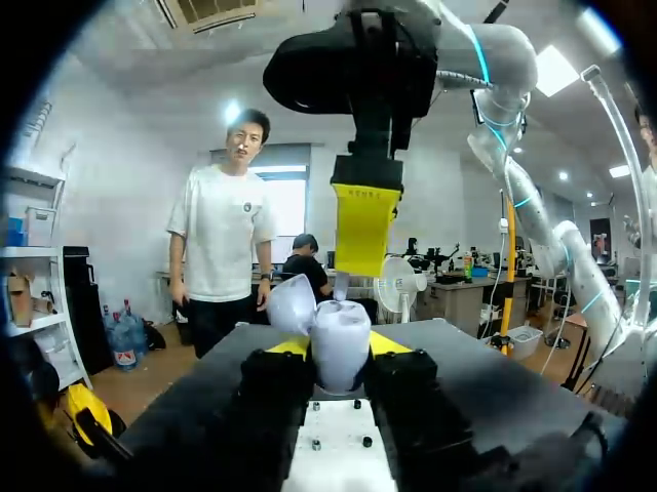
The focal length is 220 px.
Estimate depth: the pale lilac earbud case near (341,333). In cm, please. 8.5 cm
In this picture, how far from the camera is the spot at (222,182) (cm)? 75.9 cm
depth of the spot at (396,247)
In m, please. 2.775 m
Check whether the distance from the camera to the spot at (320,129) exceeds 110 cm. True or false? true
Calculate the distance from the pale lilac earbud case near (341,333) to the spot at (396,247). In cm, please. 279.8 cm
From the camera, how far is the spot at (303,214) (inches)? 115.2 in
